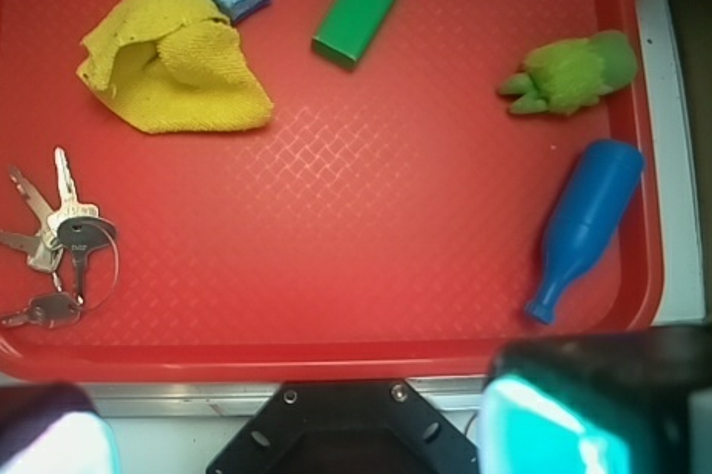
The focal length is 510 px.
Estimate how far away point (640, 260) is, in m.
0.286
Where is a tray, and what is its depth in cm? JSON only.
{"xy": [344, 232], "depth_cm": 29.5}
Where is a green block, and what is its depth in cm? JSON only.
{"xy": [356, 9], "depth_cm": 29.3}
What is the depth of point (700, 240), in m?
0.311
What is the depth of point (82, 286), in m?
0.287
